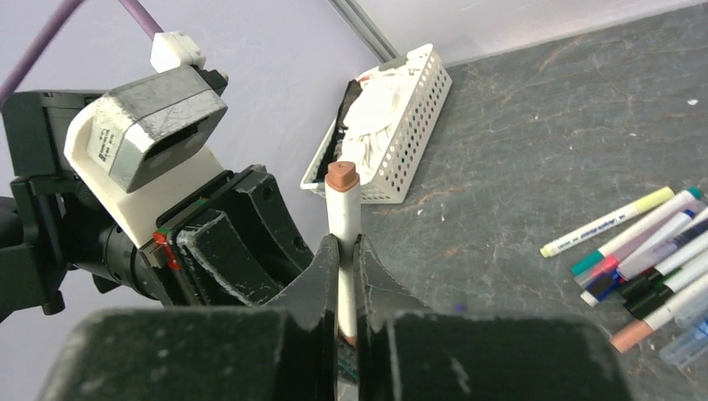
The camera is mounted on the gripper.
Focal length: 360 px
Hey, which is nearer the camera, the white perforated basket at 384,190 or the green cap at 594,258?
green cap
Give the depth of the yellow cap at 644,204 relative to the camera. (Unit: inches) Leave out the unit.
13.0
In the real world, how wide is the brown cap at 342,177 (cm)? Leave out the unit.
1.2
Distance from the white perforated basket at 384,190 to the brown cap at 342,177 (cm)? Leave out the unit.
42.8
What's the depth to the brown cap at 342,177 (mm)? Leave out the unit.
127
